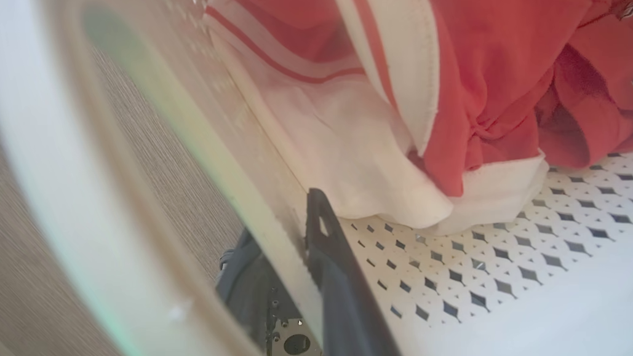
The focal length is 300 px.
> Guess how far point (2, 280) is from the lens.
(1) 40.3cm (2) 71.7cm
(1) 40.3cm
> What's the depth of point (7, 289) in this frame?
(1) 40.5cm (2) 89.1cm (3) 60.0cm
(1) 40.5cm
> the depth at point (6, 275)?
(1) 40.2cm (2) 20.0cm
(1) 40.2cm
> What's the range from the camera to point (8, 321)?
(1) 24.2cm (2) 40.7cm (3) 14.4cm
(2) 40.7cm
> how far between point (8, 321) and point (6, 275)
(1) 3.7cm (2) 24.4cm (3) 13.0cm (4) 7.0cm
(4) 7.0cm
> I'd like the distance from the camera to point (50, 300).
(1) 40.2cm (2) 21.9cm (3) 12.0cm
(1) 40.2cm
> how far apart point (50, 300) and point (2, 280)
(1) 8.4cm (2) 4.1cm (3) 17.1cm (4) 34.7cm
(1) 8.4cm
